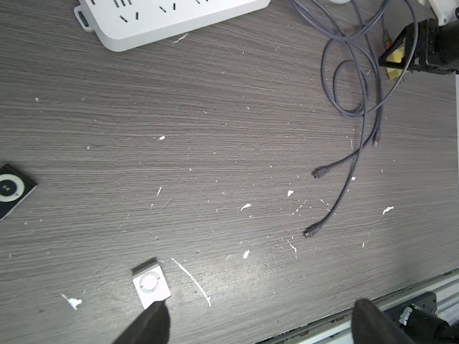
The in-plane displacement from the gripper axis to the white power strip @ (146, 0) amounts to 0.11 m left and 0.12 m up.
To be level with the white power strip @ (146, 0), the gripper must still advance 0.24 m.
